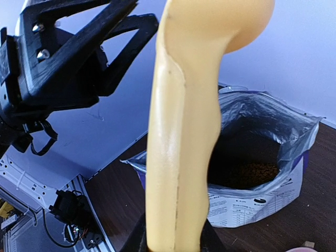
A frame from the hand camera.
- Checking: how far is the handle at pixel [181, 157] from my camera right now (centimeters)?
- 5.8 cm.
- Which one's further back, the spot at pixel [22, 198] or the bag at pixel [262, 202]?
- The spot at pixel [22, 198].
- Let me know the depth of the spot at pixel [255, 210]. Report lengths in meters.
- 0.223 m.
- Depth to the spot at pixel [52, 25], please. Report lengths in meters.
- 0.085 m.
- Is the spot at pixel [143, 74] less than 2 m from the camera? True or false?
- True.
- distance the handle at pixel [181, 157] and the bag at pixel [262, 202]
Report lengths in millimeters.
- 219 mm.
